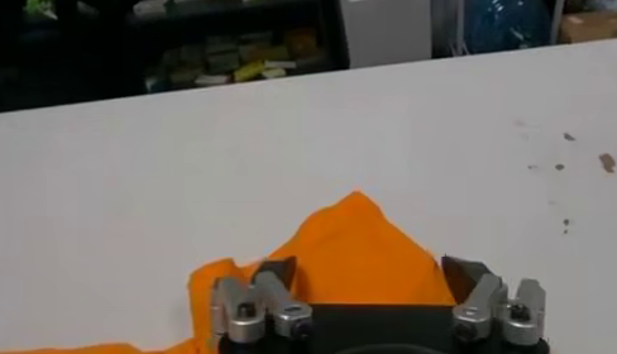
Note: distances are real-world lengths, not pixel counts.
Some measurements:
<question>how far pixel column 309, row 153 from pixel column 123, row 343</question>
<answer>16.6 centimetres</answer>
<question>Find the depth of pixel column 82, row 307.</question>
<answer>26.0 centimetres</answer>
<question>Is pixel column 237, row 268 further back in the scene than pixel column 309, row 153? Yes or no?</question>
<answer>no</answer>
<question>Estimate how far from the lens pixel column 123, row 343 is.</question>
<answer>23.6 centimetres</answer>
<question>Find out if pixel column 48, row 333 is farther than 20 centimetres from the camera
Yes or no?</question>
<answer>yes</answer>
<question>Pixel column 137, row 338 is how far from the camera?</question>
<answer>23.6 centimetres</answer>
